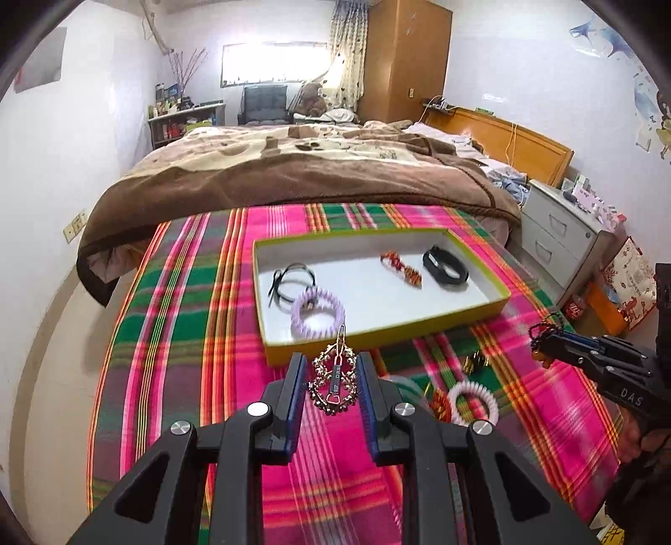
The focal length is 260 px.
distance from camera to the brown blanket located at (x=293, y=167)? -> roughly 76.2 centimeters
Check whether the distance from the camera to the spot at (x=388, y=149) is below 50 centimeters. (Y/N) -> N
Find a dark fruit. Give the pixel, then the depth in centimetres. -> not in this picture
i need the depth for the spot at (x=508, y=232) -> roughly 91.4 centimeters
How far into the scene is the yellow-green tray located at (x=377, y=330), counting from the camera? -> roughly 20.6 centimeters
